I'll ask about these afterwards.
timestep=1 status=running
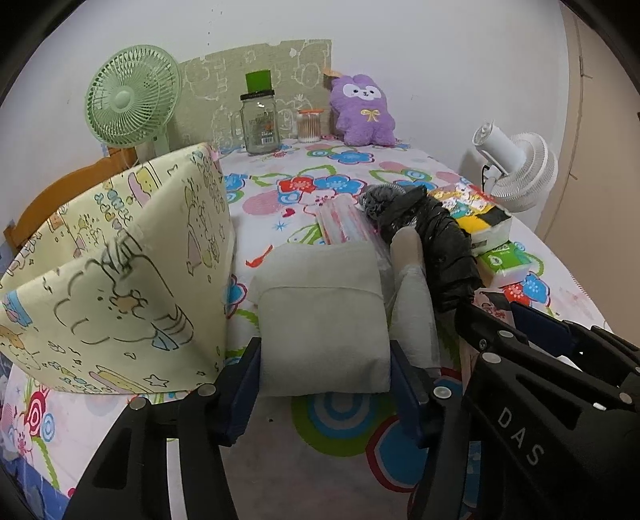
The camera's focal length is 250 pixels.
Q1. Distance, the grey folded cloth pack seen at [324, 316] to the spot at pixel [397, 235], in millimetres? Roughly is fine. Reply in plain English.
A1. As the crow flies, the grey folded cloth pack seen at [324, 316] to the spot at pixel [397, 235] is 83 mm.

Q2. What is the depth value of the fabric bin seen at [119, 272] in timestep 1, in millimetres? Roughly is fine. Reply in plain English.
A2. Seen from the camera, the fabric bin seen at [119, 272] in timestep 1 lies at a depth of 56 mm.

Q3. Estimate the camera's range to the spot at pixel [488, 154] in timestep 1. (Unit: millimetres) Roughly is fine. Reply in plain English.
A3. The z-distance from the camera to the spot at pixel [488, 154] in timestep 1 is 510 mm.

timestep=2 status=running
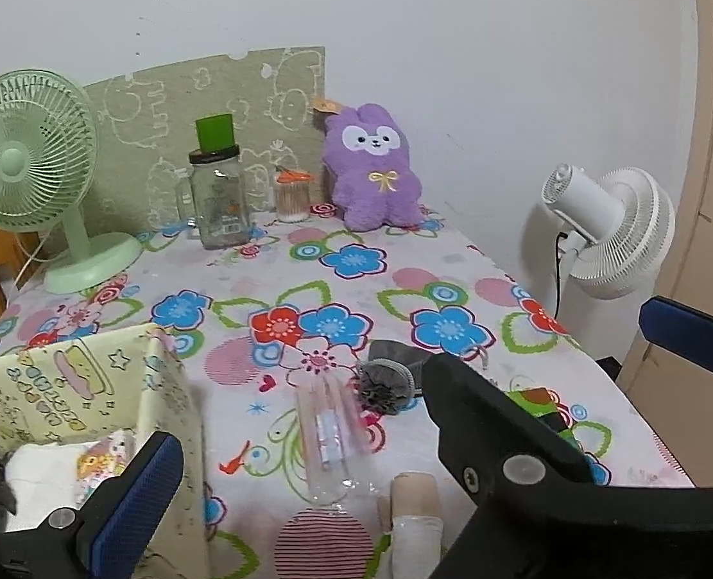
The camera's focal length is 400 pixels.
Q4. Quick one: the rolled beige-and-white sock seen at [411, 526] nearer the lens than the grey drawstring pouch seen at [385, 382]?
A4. yes

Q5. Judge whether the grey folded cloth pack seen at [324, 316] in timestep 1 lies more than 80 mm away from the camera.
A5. yes

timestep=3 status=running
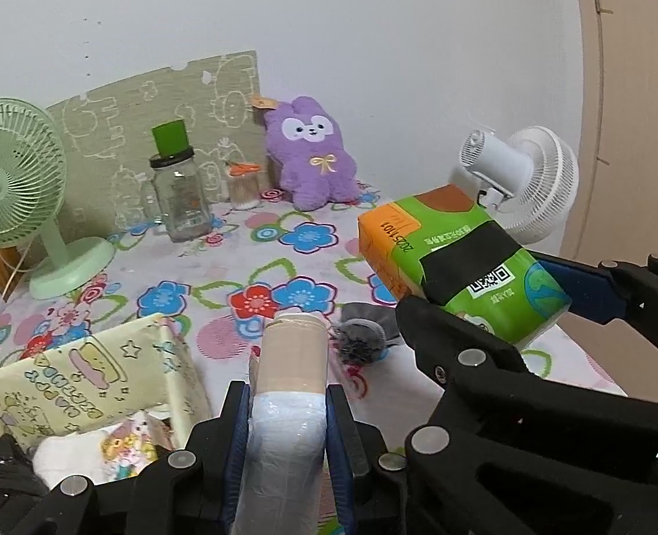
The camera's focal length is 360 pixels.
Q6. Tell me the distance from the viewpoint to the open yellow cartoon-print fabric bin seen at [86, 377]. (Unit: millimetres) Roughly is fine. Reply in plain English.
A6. The camera is separated from the open yellow cartoon-print fabric bin seen at [86, 377] by 207 mm.

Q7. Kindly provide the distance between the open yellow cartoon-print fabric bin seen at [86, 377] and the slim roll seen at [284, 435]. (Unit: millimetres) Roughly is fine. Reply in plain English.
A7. The distance separating the open yellow cartoon-print fabric bin seen at [86, 377] and the slim roll seen at [284, 435] is roughly 199 mm.

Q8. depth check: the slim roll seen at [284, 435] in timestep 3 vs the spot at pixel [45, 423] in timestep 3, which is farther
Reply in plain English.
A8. Of the pair the slim roll seen at [284, 435] in timestep 3 and the spot at pixel [45, 423] in timestep 3, the one farther out is the spot at pixel [45, 423] in timestep 3.

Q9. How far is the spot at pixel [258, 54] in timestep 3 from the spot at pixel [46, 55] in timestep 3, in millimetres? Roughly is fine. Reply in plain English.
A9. Taking depth into account, the spot at pixel [258, 54] in timestep 3 and the spot at pixel [46, 55] in timestep 3 are 393 mm apart.

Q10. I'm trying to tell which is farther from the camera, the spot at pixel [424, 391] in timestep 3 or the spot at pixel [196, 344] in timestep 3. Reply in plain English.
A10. Between the spot at pixel [424, 391] in timestep 3 and the spot at pixel [196, 344] in timestep 3, the more distant from the lens is the spot at pixel [196, 344] in timestep 3.

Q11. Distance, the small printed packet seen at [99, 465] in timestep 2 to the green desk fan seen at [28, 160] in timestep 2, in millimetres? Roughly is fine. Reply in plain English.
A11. The distance of the small printed packet seen at [99, 465] in timestep 2 from the green desk fan seen at [28, 160] in timestep 2 is about 366 mm.

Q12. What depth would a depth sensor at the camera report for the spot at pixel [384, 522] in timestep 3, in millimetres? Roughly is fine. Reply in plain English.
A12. As far as I can tell, the spot at pixel [384, 522] in timestep 3 is 59 mm from the camera.

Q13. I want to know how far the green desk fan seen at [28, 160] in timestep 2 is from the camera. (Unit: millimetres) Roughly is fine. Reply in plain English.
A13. Along the camera's viewing axis, the green desk fan seen at [28, 160] in timestep 2 is 320 mm out.

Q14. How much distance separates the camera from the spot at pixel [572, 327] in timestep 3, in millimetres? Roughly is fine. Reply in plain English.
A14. The distance from the camera to the spot at pixel [572, 327] in timestep 3 is 1180 mm.

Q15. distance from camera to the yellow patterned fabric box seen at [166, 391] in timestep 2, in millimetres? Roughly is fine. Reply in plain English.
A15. The distance from the camera to the yellow patterned fabric box seen at [166, 391] in timestep 2 comes out to 189 mm.

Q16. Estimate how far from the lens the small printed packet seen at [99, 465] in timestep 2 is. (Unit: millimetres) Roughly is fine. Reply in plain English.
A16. The camera is separated from the small printed packet seen at [99, 465] in timestep 2 by 186 mm.

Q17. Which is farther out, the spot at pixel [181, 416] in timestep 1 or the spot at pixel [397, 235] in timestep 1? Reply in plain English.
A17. In terms of distance to the camera, between the spot at pixel [181, 416] in timestep 1 and the spot at pixel [397, 235] in timestep 1 the larger belongs to the spot at pixel [397, 235] in timestep 1.

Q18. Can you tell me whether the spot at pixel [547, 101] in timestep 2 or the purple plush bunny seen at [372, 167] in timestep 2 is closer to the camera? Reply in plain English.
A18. Out of the spot at pixel [547, 101] in timestep 2 and the purple plush bunny seen at [372, 167] in timestep 2, closest to the camera is the purple plush bunny seen at [372, 167] in timestep 2.

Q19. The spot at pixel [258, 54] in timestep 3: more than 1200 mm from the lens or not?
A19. no

